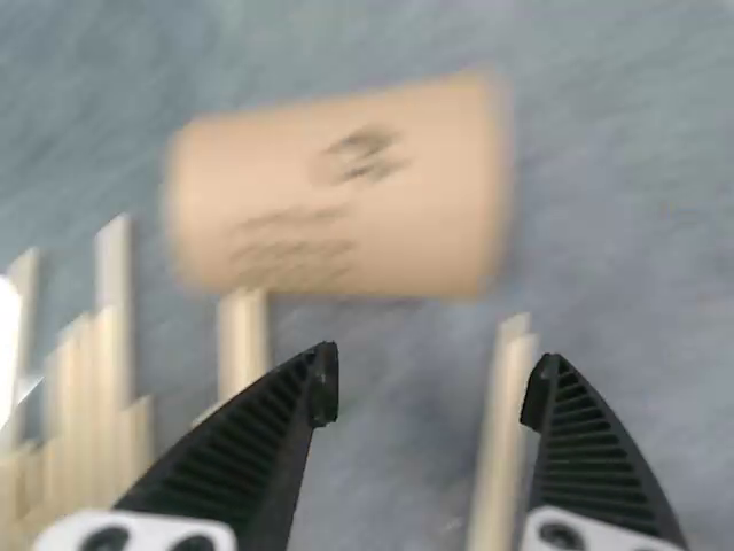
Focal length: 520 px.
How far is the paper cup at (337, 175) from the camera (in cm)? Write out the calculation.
Real size: about 5.8 cm
Edges: (335, 293), (339, 98)
Size in pixels = sqrt((339 - 335)^2 + (293 - 98)^2) = 195 px
Distance = focal length * real size / size in pixels = 520 * 5.8 / 195 = 15.5 cm
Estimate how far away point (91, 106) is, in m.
0.19
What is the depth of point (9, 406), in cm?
17.3
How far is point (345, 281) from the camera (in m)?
0.16
